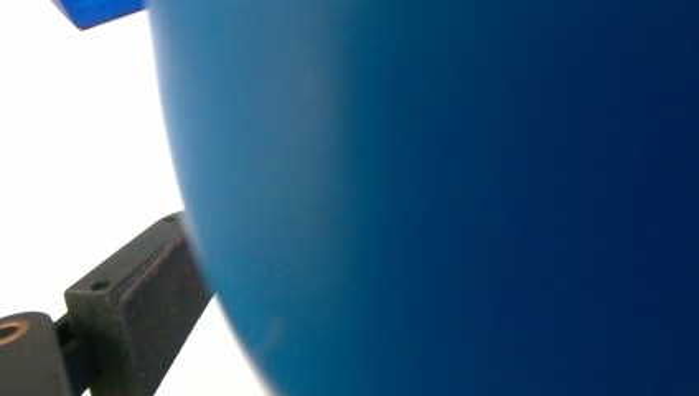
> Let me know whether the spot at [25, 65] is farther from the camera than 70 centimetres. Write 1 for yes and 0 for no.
0
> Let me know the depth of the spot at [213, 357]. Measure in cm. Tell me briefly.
I'd say 15.4 centimetres.
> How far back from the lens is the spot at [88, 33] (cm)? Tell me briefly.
Looks like 32.9 centimetres.
